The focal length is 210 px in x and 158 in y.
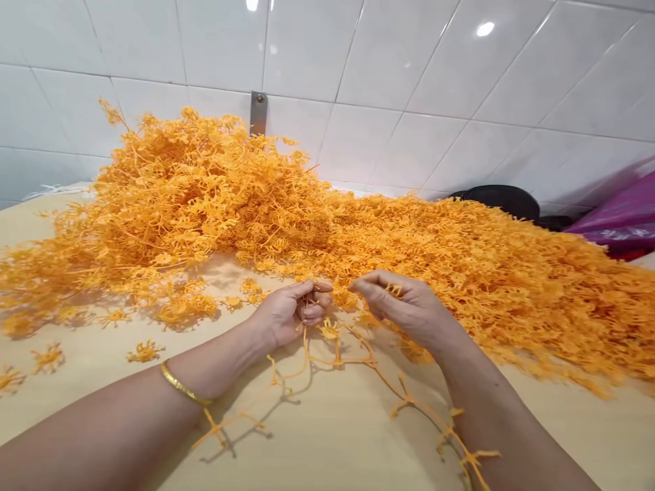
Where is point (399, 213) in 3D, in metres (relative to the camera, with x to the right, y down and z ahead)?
(0.149, -0.090, 0.511)

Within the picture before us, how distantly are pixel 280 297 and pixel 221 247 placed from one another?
174mm

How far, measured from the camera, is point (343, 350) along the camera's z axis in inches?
10.53

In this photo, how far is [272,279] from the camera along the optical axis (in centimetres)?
33.2

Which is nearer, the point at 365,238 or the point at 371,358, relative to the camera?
the point at 371,358

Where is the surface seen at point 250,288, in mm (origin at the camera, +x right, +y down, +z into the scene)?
(-110, 83, 292)

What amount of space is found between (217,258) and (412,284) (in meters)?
0.29

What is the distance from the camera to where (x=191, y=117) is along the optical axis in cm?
27.3

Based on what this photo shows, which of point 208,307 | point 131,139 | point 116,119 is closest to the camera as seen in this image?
point 208,307

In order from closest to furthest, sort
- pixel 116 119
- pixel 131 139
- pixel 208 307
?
pixel 208 307
pixel 131 139
pixel 116 119

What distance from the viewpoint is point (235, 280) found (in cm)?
30.3

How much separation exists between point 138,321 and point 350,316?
0.27m

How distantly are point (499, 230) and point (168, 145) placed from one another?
1.852 ft

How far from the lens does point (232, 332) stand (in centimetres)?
19.7

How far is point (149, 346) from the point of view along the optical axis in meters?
0.19

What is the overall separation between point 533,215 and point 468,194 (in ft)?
0.56

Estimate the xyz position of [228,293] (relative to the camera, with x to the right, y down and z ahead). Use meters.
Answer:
(-0.139, 0.090, 0.280)

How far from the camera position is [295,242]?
383 millimetres

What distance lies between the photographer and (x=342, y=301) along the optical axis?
322 millimetres

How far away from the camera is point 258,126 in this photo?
0.45 metres

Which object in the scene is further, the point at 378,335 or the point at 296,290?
the point at 378,335

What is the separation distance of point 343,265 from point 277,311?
0.516 ft
